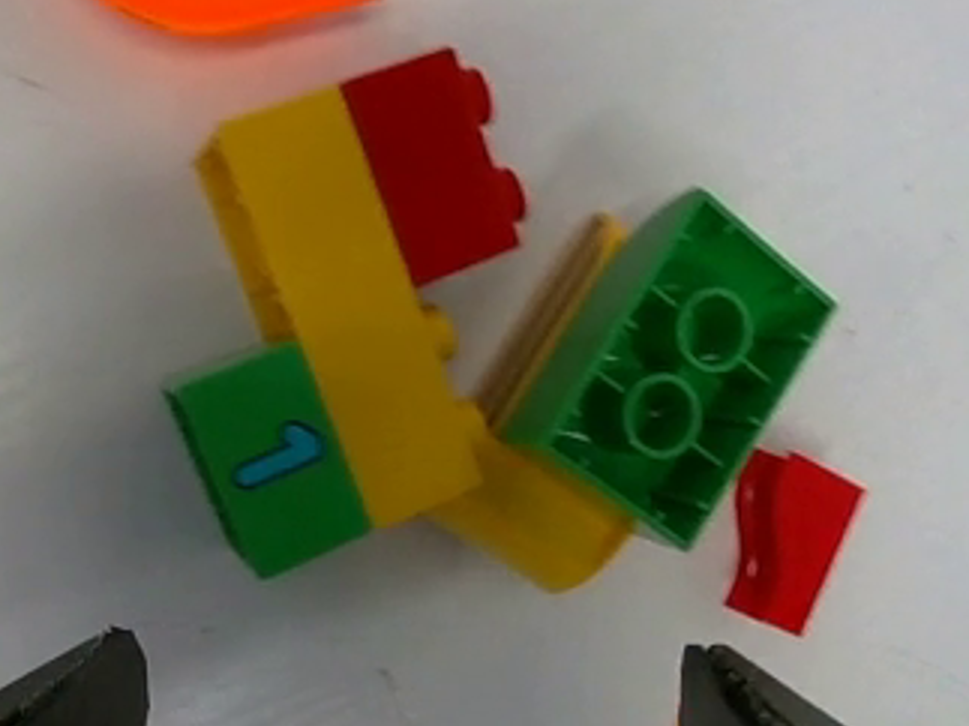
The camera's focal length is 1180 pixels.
Going by the picture alone, is the small green brick near column 274, row 463 up or down from the yellow brick near column 340, row 292? One word.
=> Down.
Which direction should the gripper move sideways to give the yellow brick near column 340, row 292 a wide berth?
=> Right.
Would you say my fingertips are to the right of the small green brick near column 274, row 463? Write 1 for yes and 0 for no.
=> 1
As the camera sees it, how much left or right, up or down, and forward or back does the clumped legos near column 400, row 364 need to travel to get to the small green brick near column 274, row 463?
=> 0.018 m left; 0.015 m down; 0.005 m back.
